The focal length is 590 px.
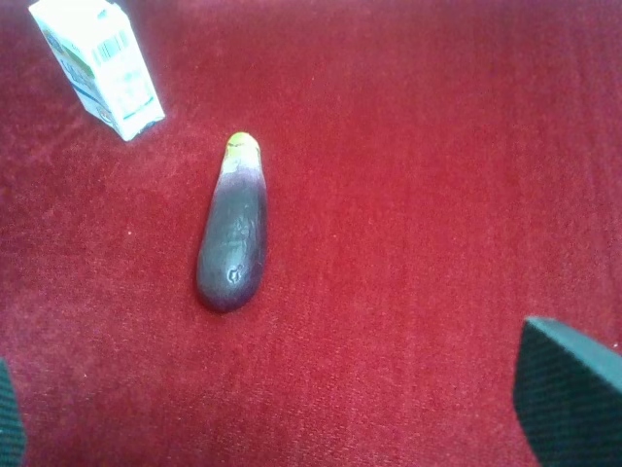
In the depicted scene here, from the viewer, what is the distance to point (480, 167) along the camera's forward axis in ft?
1.491

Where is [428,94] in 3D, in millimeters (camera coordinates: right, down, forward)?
(94, -127, 506)

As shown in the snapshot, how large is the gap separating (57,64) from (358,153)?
30.9 cm

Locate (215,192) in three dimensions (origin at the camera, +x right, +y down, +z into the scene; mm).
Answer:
(-72, -38, 424)

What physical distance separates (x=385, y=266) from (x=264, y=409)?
0.413 ft

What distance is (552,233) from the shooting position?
41.5cm

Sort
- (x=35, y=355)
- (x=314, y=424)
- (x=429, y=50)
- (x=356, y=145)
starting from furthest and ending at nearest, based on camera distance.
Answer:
1. (x=429, y=50)
2. (x=356, y=145)
3. (x=35, y=355)
4. (x=314, y=424)

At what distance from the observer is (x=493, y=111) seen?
48.9 centimetres

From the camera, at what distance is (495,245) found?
0.413 metres

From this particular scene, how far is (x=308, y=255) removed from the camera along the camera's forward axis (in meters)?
0.421

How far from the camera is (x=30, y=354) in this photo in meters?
0.395

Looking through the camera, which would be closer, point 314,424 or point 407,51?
point 314,424

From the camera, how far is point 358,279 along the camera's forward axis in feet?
1.330

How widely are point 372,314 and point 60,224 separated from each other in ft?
0.818

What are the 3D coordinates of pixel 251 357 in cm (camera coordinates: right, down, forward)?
(-4.1, 7.1, 37.9)

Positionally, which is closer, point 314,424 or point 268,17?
point 314,424

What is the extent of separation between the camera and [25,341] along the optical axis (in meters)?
0.400

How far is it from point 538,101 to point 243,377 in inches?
12.79

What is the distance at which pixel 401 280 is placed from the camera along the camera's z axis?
402 millimetres

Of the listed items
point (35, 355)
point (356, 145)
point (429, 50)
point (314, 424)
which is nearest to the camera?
point (314, 424)

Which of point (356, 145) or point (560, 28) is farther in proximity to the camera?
point (560, 28)

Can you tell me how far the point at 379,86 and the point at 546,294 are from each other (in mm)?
233

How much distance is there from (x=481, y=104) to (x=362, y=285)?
200 mm
